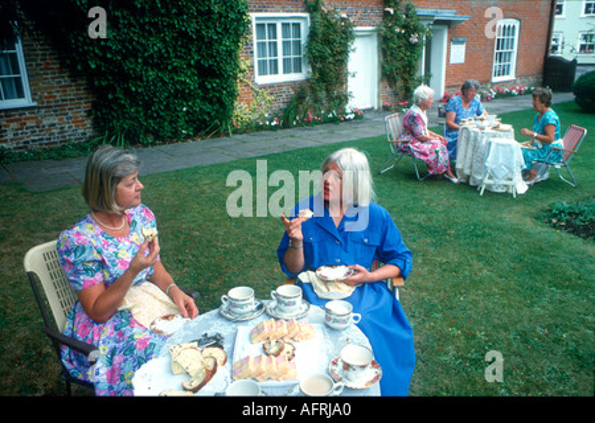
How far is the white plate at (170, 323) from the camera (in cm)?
213.3
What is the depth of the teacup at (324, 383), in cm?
156.2
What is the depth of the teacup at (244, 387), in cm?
153.8
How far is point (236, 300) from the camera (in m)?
2.01
